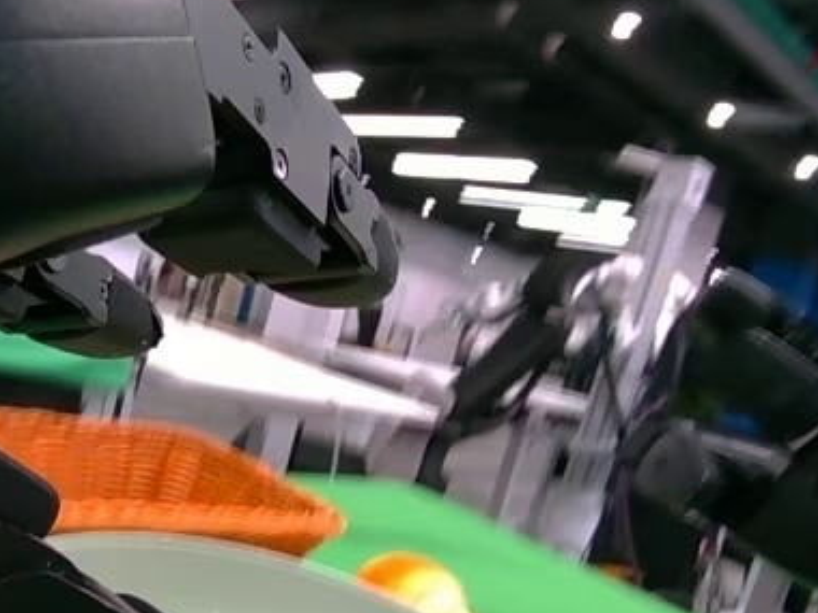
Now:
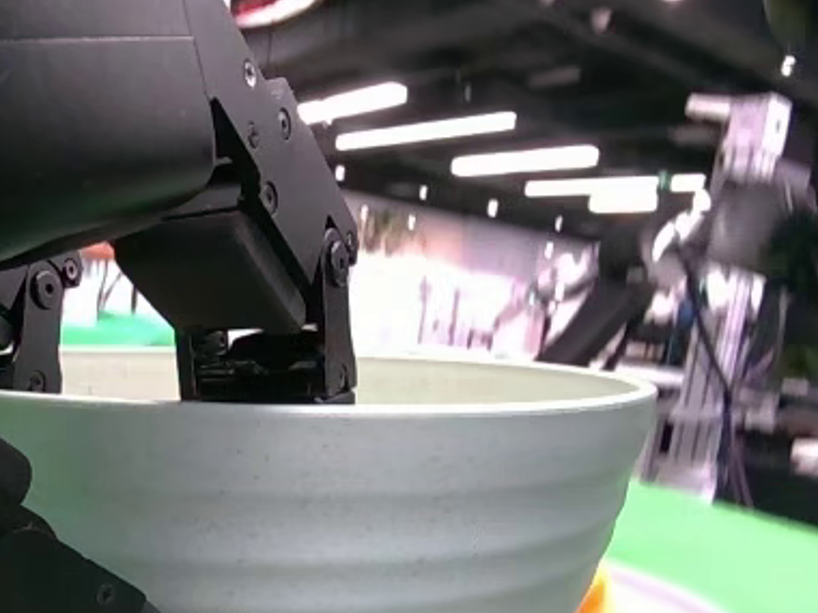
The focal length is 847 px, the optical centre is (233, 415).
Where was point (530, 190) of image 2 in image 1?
[466, 196]
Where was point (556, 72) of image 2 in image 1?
[506, 83]
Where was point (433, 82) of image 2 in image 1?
[388, 77]
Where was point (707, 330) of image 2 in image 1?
[611, 369]
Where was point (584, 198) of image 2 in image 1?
[515, 212]
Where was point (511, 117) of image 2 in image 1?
[457, 122]
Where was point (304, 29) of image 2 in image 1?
[268, 5]
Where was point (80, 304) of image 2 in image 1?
hidden
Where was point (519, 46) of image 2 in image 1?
[474, 56]
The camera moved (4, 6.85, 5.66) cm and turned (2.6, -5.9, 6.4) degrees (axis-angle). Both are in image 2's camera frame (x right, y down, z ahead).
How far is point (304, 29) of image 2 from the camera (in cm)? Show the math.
Same point in image 1: (268, 5)
Lens distortion: small
Corrected for the turn = (268, 5) rotated by (-2.6, 5.9, -6.4) degrees = (311, 43)
Shift in y = 43 - 29 = 14 px
Pixels from centre = 43 - 415 = -372 px
Depth = (focal length * move down - pixels from centre * move ahead) / shift = (847 * 6.85 - (-372) * 5.66) / 14 = (5801.95 - (-2105.52)) / 14 = 7907.47 / 14 = 564.8 cm
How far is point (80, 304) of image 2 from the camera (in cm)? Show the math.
Same point in image 1: hidden, so can't triangulate
Depth by eye ≈ 103.9 cm
